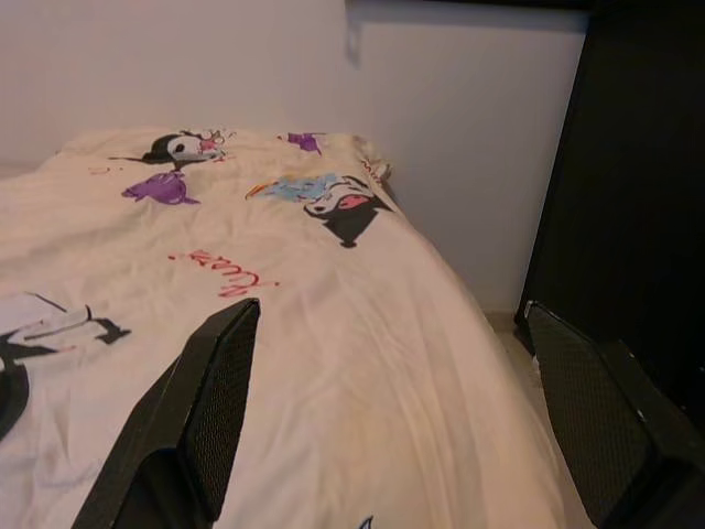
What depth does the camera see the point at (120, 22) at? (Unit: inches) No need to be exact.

around 33 in

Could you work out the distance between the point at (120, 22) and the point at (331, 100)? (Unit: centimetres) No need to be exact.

around 42 cm

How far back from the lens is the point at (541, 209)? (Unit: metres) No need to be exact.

around 1.05 m

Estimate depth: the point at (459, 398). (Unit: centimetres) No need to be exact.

around 29 cm

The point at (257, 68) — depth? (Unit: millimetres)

around 891 mm

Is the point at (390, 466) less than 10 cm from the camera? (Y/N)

N

